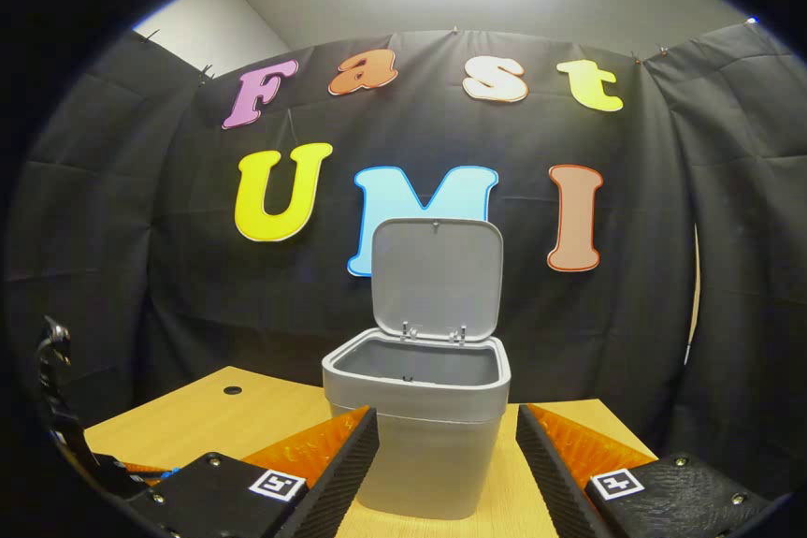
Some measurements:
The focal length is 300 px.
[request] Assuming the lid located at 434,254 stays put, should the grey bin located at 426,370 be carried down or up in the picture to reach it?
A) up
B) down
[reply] A
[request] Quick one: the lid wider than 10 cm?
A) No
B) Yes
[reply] B
